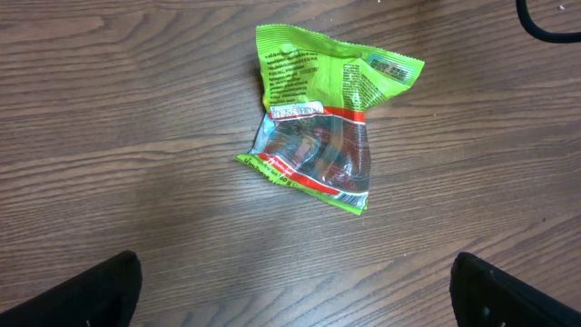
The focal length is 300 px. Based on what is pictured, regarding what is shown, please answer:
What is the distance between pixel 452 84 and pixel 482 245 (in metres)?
0.187

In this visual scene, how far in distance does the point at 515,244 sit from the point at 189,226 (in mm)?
365

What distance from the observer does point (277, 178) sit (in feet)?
0.863

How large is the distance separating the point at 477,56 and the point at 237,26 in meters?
0.275

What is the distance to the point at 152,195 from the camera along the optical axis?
272mm

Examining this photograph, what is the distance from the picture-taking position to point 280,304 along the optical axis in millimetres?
290

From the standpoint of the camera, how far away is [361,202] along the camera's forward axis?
0.285 m

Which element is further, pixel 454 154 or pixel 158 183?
pixel 454 154

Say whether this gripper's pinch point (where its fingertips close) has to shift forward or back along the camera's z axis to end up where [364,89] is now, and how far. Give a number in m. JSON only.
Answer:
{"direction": "forward", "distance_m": 0.150}

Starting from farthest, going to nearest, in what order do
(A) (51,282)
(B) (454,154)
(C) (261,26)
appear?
(B) (454,154), (A) (51,282), (C) (261,26)

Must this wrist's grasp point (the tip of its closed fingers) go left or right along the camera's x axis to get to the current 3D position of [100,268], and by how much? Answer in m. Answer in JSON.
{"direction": "left", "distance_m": 0.051}

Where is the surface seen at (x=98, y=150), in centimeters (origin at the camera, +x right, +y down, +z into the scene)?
(-17.6, -1.3, 26.5)

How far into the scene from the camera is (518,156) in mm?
346

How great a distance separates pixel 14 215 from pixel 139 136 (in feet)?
0.401

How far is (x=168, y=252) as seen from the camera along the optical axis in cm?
27.3

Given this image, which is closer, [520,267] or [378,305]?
[378,305]

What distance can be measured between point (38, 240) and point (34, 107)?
11.6cm

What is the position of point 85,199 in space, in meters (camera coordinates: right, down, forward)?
(-0.185, 0.031, 0.262)

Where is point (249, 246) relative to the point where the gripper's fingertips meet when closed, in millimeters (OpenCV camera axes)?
(-41, 46, 191)

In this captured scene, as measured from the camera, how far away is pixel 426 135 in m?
0.324

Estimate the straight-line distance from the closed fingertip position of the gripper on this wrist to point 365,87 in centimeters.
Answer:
18.9

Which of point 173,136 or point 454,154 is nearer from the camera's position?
point 173,136

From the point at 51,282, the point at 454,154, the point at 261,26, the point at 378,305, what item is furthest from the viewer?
the point at 454,154

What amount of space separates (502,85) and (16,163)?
0.505 meters

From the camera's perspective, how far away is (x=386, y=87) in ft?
0.807

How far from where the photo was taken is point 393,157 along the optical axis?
0.317m

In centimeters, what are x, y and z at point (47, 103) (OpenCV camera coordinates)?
(-21.7, -5.5, 25.9)
